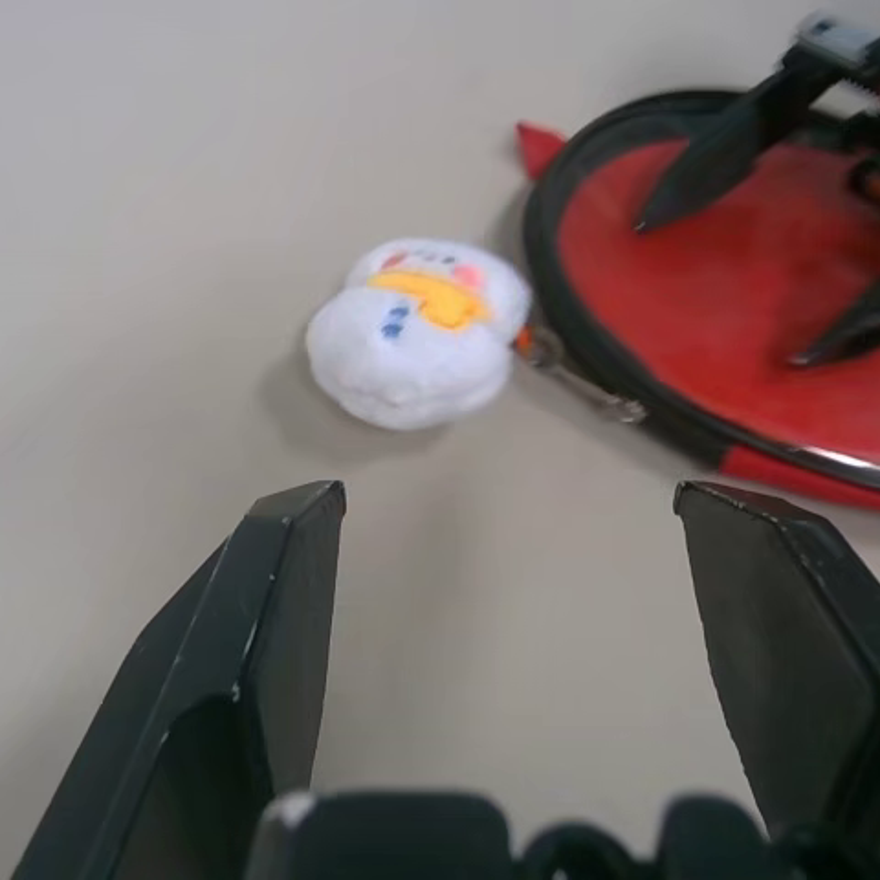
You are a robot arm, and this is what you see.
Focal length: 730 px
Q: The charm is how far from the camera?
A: 0.186 meters
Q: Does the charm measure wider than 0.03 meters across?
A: yep
